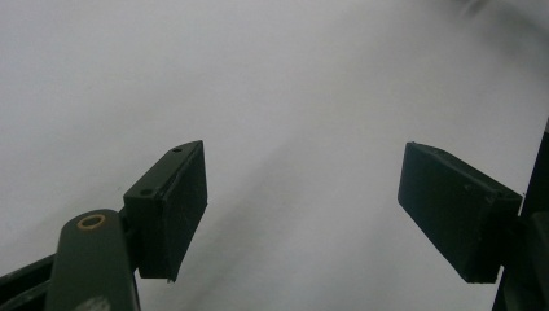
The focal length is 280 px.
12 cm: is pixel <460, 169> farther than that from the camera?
Nope.
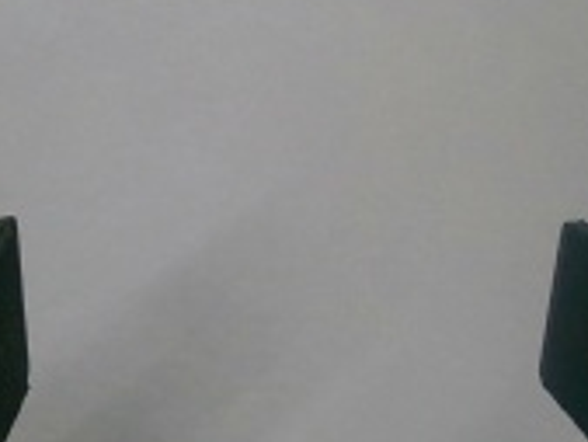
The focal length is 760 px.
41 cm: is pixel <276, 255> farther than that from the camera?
Nope.
